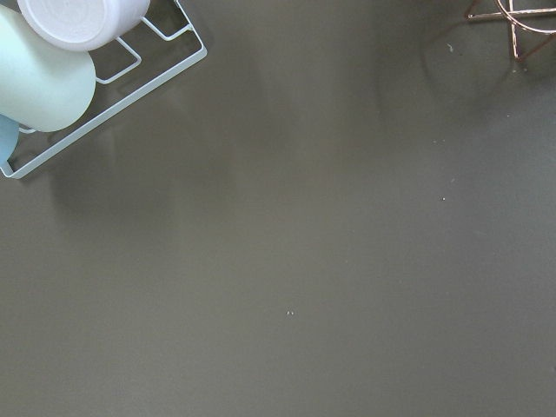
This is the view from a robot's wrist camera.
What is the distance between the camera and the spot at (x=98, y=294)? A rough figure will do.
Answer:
About 393 millimeters.
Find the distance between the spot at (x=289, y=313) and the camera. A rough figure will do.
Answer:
It's roughly 378 millimeters from the lens.
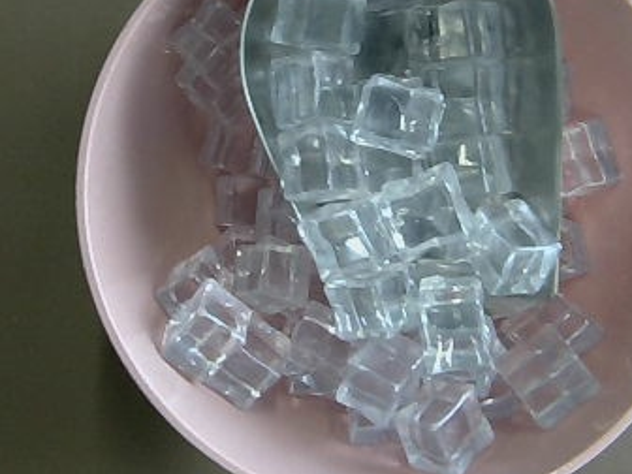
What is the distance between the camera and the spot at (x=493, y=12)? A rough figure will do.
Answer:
About 282 millimeters.
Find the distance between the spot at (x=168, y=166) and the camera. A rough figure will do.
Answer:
It's roughly 329 millimeters from the lens.
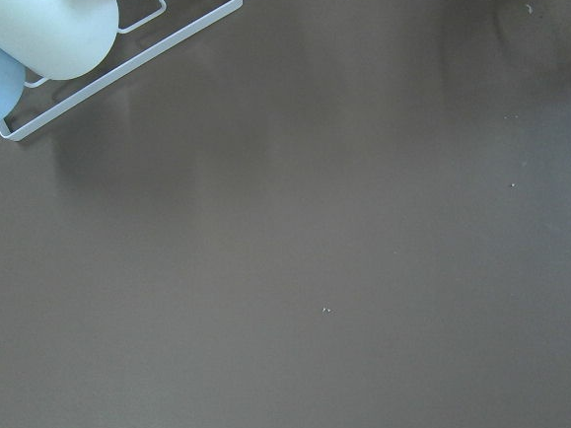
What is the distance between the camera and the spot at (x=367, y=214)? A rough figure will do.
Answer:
About 367 millimeters.
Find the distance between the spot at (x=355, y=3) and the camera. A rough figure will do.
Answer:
It's roughly 373 millimeters from the lens.
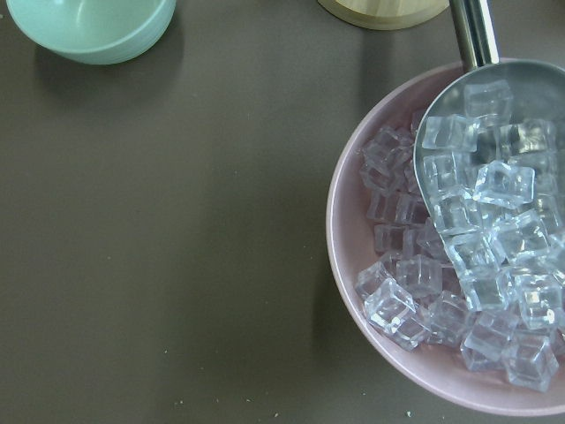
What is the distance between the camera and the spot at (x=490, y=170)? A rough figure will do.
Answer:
About 239 millimeters.
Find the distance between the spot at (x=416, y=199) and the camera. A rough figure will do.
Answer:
It's roughly 280 millimeters from the lens.
